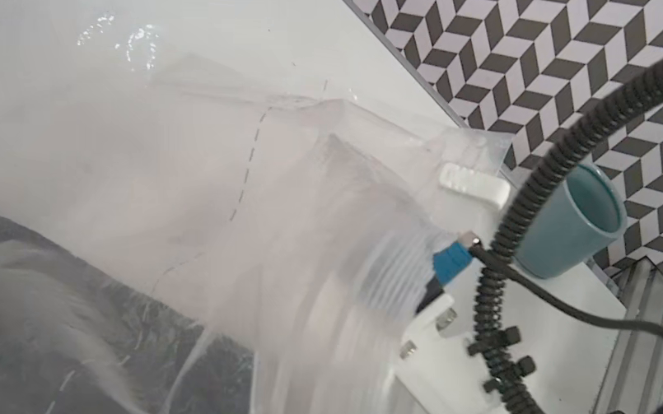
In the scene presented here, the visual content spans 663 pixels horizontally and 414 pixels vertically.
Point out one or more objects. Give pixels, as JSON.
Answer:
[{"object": "crinkly clear plastic vacuum bag", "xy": [325, 310]}]

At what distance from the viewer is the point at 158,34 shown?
0.432 m

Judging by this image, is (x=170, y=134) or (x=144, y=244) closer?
(x=144, y=244)

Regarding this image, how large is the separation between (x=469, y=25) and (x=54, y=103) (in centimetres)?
41.9

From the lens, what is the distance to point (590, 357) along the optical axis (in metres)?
0.492

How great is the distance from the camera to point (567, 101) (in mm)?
595

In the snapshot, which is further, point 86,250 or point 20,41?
point 20,41

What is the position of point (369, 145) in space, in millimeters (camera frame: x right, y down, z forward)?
(30, -44, 480)

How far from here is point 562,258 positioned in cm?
48.1

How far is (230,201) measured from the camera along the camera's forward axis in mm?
381

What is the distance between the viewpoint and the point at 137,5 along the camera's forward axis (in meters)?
0.439

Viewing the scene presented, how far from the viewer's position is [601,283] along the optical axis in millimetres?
554

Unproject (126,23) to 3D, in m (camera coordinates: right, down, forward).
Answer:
(-0.153, -0.124, 0.422)

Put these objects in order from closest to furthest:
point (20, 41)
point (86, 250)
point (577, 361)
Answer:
point (86, 250) < point (20, 41) < point (577, 361)

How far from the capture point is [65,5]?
0.400 m

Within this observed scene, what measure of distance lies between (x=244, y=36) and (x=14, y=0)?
0.572ft

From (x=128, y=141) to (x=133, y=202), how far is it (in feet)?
0.145

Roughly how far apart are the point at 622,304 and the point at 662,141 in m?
0.150
